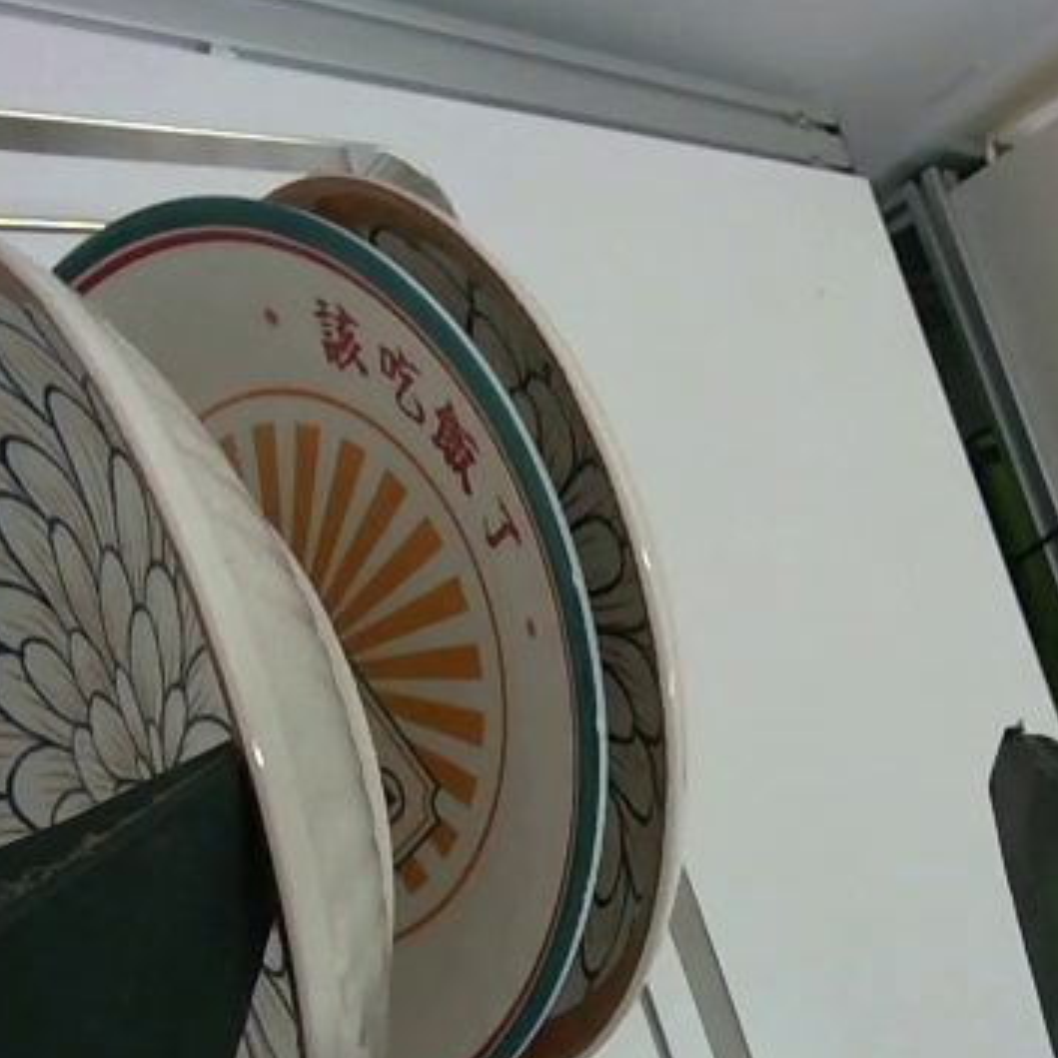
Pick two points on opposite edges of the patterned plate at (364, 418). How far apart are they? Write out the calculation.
Physical size ≈ 16.5 cm
Edges: (238, 201), (545, 1014)
Size in pixels = √((545 − 238)² + (1014 − 201)²) = 869 px
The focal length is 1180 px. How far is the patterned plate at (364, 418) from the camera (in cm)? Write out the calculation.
Depth = focal length × physical size / size in pixels = 1180 × 16.5 / 869 = 22.4 cm
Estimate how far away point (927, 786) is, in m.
0.577
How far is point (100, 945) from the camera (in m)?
0.098
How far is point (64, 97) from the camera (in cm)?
38.1
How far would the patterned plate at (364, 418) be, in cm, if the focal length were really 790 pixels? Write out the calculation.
Depth = focal length × physical size / size in pixels = 790 × 16.5 / 869 = 15.0 cm
